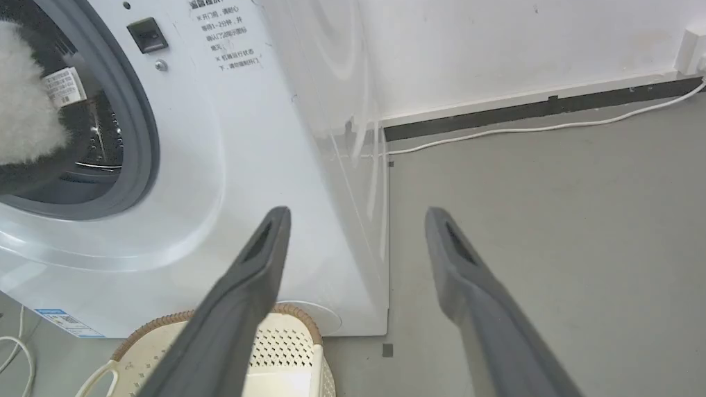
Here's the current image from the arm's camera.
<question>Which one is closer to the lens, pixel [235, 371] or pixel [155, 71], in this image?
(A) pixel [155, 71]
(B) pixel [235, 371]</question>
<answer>B</answer>
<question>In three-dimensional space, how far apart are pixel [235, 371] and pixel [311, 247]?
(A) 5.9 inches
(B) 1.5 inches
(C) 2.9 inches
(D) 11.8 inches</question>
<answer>D</answer>
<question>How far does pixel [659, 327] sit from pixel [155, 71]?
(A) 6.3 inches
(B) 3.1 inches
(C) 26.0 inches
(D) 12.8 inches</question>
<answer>C</answer>
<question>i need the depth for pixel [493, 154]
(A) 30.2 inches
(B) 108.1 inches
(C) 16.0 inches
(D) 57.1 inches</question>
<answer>A</answer>
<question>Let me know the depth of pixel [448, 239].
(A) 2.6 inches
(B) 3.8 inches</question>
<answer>B</answer>
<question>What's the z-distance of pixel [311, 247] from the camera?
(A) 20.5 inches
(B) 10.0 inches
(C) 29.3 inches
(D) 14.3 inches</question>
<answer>D</answer>
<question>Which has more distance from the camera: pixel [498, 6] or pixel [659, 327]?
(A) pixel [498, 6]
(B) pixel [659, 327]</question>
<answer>A</answer>
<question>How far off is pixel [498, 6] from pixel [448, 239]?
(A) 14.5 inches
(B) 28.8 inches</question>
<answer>B</answer>
